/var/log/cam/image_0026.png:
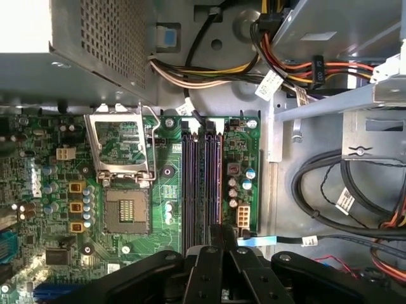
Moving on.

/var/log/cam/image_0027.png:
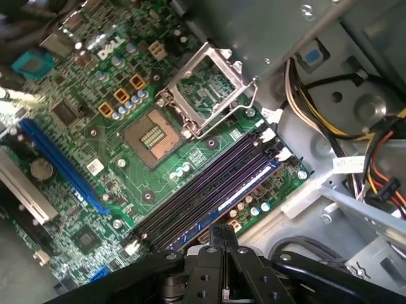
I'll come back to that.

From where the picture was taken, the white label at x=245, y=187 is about 201 millimetres away.
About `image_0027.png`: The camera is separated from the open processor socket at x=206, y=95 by 219 millimetres.
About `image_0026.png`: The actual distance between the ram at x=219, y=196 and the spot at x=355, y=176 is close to 127 millimetres.
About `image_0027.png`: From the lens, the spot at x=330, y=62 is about 224 millimetres away.
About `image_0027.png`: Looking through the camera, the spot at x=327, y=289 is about 88 millimetres away.
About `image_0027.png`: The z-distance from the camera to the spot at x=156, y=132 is 222 millimetres.
